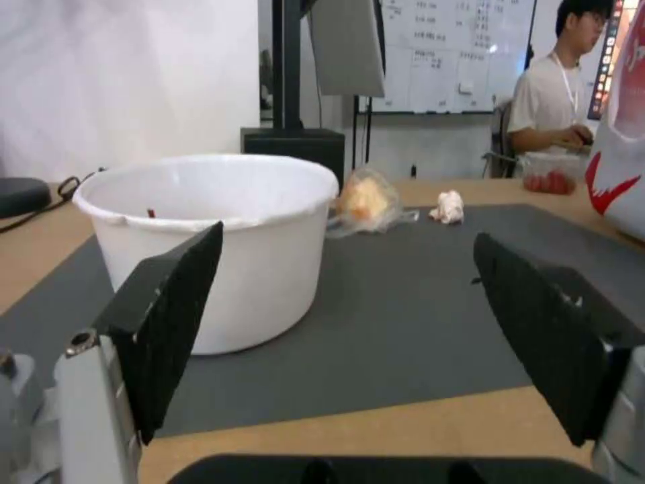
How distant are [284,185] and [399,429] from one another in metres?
0.253

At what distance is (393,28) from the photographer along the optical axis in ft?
9.276

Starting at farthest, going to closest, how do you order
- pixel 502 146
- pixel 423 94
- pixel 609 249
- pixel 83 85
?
pixel 423 94 > pixel 502 146 > pixel 83 85 > pixel 609 249

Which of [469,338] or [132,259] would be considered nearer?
[132,259]

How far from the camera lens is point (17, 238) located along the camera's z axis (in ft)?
1.445

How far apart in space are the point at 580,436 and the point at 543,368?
1.5cm

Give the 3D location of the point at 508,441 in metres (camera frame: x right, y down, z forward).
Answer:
(0.120, 0.096, 0.207)

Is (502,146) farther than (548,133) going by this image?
Yes

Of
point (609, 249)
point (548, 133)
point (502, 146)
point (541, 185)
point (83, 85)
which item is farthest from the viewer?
point (502, 146)

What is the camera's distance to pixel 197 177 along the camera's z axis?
1.318ft

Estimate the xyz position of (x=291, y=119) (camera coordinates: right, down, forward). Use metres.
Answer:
(-0.083, -0.251, 0.888)

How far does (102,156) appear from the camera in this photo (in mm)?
707

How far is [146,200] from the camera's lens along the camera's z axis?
13.86 inches

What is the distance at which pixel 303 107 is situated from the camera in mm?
2972

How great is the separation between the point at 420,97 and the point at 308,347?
3.091 meters

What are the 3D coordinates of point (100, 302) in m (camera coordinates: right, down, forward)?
(-0.217, 0.044, 0.317)

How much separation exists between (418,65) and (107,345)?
3262mm

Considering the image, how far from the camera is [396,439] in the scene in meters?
0.208

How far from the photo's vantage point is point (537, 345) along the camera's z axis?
0.313 feet

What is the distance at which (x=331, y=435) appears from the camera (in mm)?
210

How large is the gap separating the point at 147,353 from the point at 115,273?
201 mm

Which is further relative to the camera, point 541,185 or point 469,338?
point 541,185

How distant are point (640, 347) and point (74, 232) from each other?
0.583 metres
